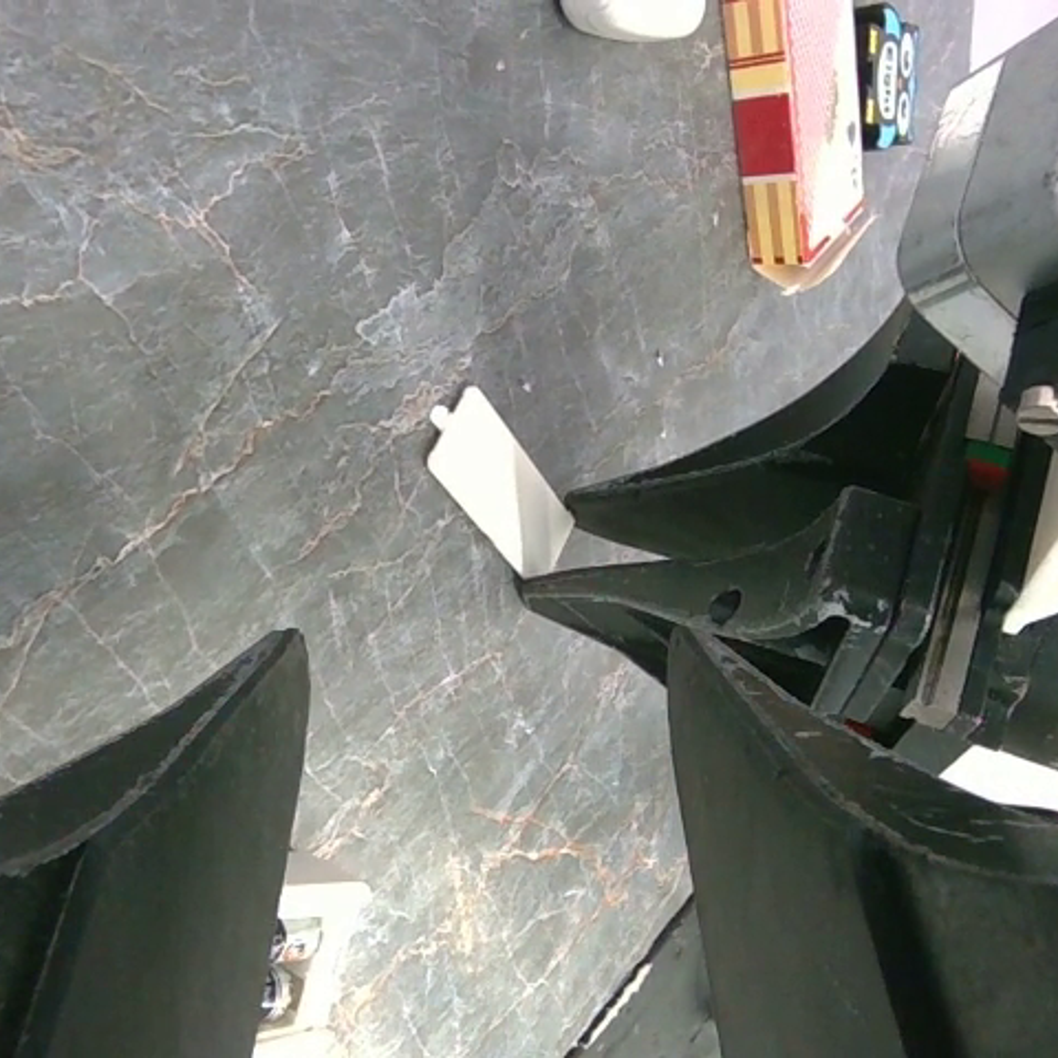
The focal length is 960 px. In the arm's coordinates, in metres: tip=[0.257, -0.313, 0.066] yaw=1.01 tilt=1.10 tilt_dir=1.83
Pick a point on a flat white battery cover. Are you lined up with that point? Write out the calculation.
Flat white battery cover: at (497, 468)
Where the gripper would land if lowered straight down: (249, 600)
Gap right in the image ≈ 0.076 m
Gap up in the image ≈ 0.020 m
Image right, in the arm's axes = (cos(yaw), sin(yaw)) = (cos(1.01), sin(1.01)) = (0.532, 0.847)
Image up, in the arm's axes = (-sin(yaw), cos(yaw)) = (-0.847, 0.532)
Move = gap right × image right + gap up × image up = 0.076 × (0.532, 0.847) + 0.020 × (-0.847, 0.532) = (0.023, 0.075) m
Goal = tip + move = (0.257, -0.313) + (0.023, 0.075) = (0.280, -0.238) m
Distance to move = √(0.023² + 0.075²) = 0.078 m
Lined up (within 0.02 m)? 0.078 ≥ 0.02, so no
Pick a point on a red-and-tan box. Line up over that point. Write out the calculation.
Red-and-tan box: at (794, 122)
Where the gripper would land if lowered straight down: (249, 600)
Gap right in the image ≈ 0.206 m
Gap up in the image ≈ 0.123 m
Image right, in the arm's axes = (cos(yaw), sin(yaw)) = (cos(1.01), sin(1.01)) = (0.532, 0.847)
Image up, in the arm's axes = (-sin(yaw), cos(yaw)) = (-0.847, 0.532)
Move = gap right × image right + gap up × image up = 0.206 × (0.532, 0.847) + 0.123 × (-0.847, 0.532) = (0.005, 0.240) m
Goal = tip + move = (0.257, -0.313) + (0.005, 0.240) = (0.262, -0.073) m
Distance to move = √(0.005² + 0.240²) = 0.240 m
Already lined up (within 0.02 m)? 0.240 ≥ 0.02, so no
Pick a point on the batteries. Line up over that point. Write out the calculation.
Batteries: at (882, 62)
Where the gripper would land if lowered straight down: (249, 600)
Gap right in the image ≈ 0.301 m
Gap up in the image ≈ 0.163 m
Image right, in the arm's axes = (cos(yaw), sin(yaw)) = (cos(1.01), sin(1.01)) = (0.532, 0.847)
Image up, in the arm's axes = (-sin(yaw), cos(yaw)) = (-0.847, 0.532)
Move = gap right × image right + gap up × image up = 0.301 × (0.532, 0.847) + 0.163 × (-0.847, 0.532) = (0.022, 0.342) m
Goal = tip + move = (0.257, -0.313) + (0.022, 0.342) = (0.279, 0.029) m
Distance to move = √(0.022² + 0.342²) = 0.343 m
Already lined up (within 0.02 m)? 0.343 ≥ 0.02, so no
